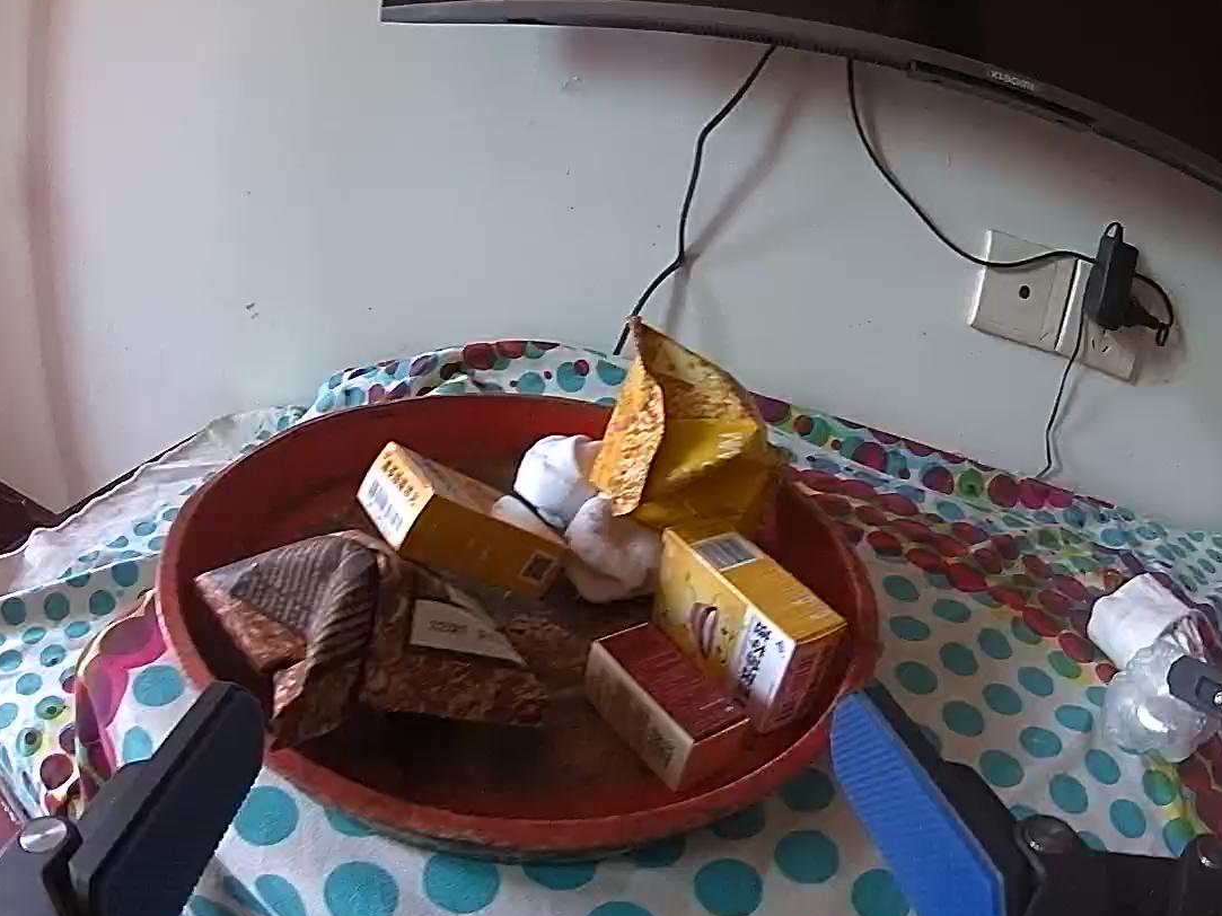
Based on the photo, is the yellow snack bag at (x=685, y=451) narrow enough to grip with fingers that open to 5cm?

no

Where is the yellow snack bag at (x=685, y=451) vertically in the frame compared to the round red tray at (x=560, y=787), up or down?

up

